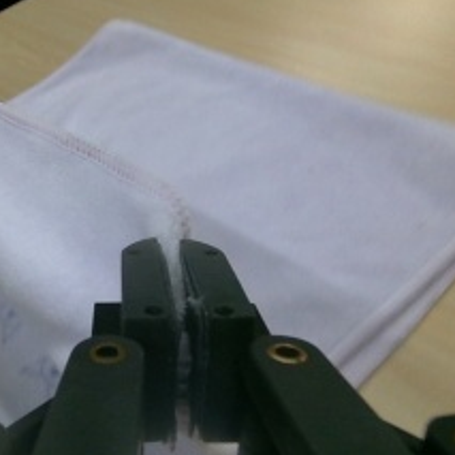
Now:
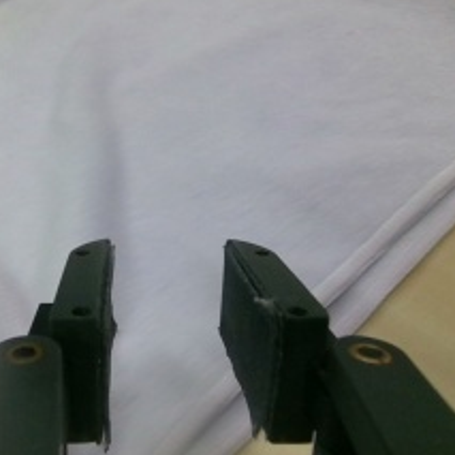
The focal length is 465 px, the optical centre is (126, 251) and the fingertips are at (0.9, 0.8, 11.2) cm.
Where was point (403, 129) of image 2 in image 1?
[347, 267]
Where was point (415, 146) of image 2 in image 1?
[356, 284]
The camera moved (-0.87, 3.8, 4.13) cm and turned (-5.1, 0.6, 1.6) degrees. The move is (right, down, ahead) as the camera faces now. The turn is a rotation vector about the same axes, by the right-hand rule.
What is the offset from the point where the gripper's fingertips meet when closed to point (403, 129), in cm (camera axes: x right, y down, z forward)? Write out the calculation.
In image 1: (347, 267)
Lens distortion: small
Without the rotation = (347, 267) rotated by (5.1, -0.6, -1.6) degrees = (341, 220)
Shift in y = 220 - 129 = 91 px
Pixels from centre = 220 - 251 = -31 px
Depth = (focal length * move down - pixels from centre * move ahead) / shift = (465 * 3.8 - (-31) * 4.13) / 91 = (1767 - (-128.03)) / 91 = 1895.03 / 91 = 20.8 cm
Right of the camera ~ 12.5 cm
Down from the camera ~ -5.5 cm
From the fingertips = (right, down, depth) - fingertips = (12.5, -5.5, 20.8) - (0.9, 0.8, 11.2) = (11.6, -6.3, 9.6) cm
Would closing now pinch that exact spot? no
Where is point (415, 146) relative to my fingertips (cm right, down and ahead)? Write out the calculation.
In image 1: (356, 284)
Lens distortion: small
Without the rotation = (356, 284) rotated by (5.1, -0.6, -1.6) degrees = (350, 236)
Shift in y = 236 - 146 = 90 px
Pixels from centre = 236 - 251 = -15 px
Depth = (focal length * move down - pixels from centre * move ahead) / shift = (465 * 3.8 - (-15) * 4.13) / 90 = (1767 - (-61.95)) / 90 = 1828.95 / 90 = 20.3 cm
Right of the camera ~ 12.8 cm
Down from the camera ~ -4.6 cm
From the fingertips = (right, down, depth) - fingertips = (12.8, -4.6, 20.3) - (0.9, 0.8, 11.2) = (11.9, -5.4, 9.1) cm
Would closing now pinch that exact spot? no
